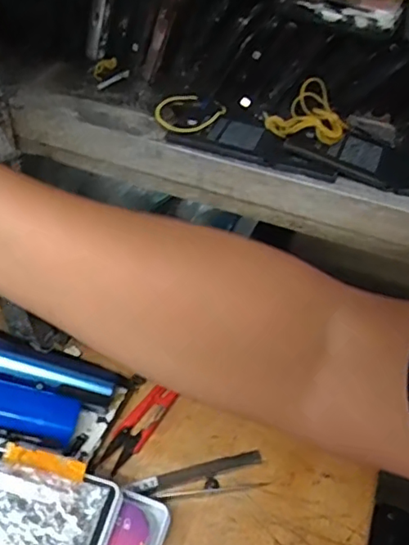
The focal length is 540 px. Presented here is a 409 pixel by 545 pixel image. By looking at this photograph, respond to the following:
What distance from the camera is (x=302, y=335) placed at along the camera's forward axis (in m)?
0.29

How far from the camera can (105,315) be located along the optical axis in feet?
0.97

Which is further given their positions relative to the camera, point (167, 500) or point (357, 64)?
point (167, 500)

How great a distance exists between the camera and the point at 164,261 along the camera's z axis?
292mm

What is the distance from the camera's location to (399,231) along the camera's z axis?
1.001 ft

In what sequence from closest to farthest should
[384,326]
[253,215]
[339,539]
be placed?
[384,326] < [253,215] < [339,539]

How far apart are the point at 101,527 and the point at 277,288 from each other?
18.2cm

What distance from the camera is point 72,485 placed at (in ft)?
1.14

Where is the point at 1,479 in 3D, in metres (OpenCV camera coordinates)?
(-0.119, 0.122, 0.341)

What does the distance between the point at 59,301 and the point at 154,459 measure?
0.19 meters

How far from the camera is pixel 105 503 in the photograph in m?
0.35

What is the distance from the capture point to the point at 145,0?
13.21 inches

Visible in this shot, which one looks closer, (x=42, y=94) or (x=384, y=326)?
(x=384, y=326)

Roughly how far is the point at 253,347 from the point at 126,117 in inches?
6.45

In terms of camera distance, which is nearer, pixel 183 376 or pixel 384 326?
pixel 384 326

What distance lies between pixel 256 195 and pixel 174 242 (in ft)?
0.21

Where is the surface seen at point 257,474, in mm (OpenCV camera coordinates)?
(41, 153, 428)

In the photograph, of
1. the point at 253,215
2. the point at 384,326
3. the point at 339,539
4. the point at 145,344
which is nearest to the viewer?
the point at 384,326

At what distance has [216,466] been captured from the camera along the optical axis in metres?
0.43

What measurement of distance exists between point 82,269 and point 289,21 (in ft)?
0.59

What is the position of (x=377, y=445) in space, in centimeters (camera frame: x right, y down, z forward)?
(8.9, 8.8, 28.1)

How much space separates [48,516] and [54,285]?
0.465 ft

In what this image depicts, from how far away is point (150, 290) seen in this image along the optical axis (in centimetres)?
29.2
